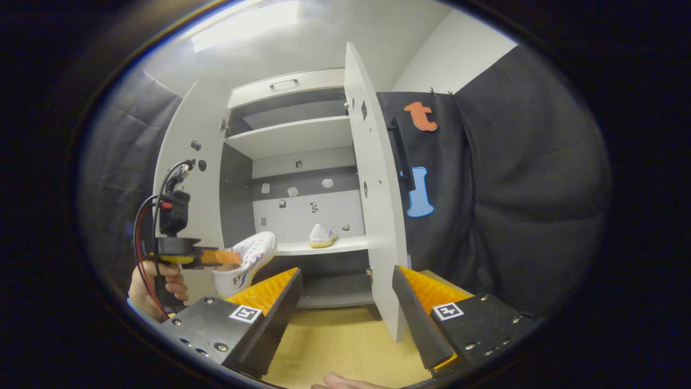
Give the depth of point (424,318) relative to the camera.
It's about 6.5cm away.
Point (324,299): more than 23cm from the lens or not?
Yep
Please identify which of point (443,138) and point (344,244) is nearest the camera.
Going with point (344,244).
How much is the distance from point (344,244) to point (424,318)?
Roughly 42.7cm.
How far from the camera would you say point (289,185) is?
It's about 76.5cm away.
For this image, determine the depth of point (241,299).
8.0cm from the camera.
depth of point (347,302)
Somewhere near 40.6cm.
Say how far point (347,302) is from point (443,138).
111.4cm
